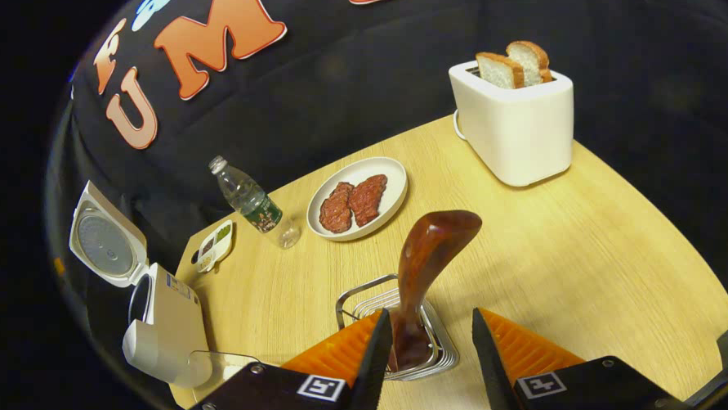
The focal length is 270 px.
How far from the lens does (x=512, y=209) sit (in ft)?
0.99

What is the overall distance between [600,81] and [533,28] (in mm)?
272

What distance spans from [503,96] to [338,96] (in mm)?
458

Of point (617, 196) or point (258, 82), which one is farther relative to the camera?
point (258, 82)

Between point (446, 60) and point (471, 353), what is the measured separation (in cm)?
64.8

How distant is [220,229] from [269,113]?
0.39m

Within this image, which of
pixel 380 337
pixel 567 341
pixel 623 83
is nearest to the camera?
pixel 380 337

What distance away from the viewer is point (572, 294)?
0.19 metres

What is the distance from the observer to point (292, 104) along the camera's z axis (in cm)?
60.7

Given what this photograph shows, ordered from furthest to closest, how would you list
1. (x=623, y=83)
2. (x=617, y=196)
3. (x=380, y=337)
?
(x=623, y=83)
(x=617, y=196)
(x=380, y=337)

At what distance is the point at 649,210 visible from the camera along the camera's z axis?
0.17 m

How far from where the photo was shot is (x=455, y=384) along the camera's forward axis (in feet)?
0.62

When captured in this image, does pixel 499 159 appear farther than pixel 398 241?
No

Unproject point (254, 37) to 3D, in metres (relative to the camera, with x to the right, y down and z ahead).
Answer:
(-0.295, -0.434, 0.462)

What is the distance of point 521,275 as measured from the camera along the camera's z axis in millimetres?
236

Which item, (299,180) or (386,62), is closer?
(386,62)

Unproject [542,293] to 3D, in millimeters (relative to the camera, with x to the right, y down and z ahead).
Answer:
(175, 106, 208)

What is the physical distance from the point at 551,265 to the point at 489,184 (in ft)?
0.57

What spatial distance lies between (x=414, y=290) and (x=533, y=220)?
0.766 ft

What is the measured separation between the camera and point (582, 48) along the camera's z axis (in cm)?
40.3

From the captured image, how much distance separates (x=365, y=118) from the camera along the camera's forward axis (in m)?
0.64

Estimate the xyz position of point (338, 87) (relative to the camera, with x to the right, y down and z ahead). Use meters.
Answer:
(-0.075, -0.316, 0.580)

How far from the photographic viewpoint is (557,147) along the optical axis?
0.836 feet
